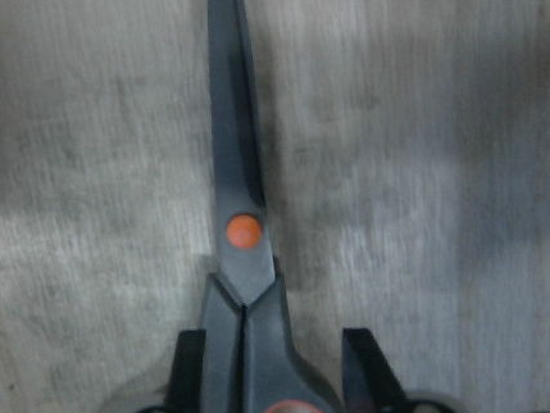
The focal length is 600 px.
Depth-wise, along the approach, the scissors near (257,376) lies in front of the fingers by 0.013 m.
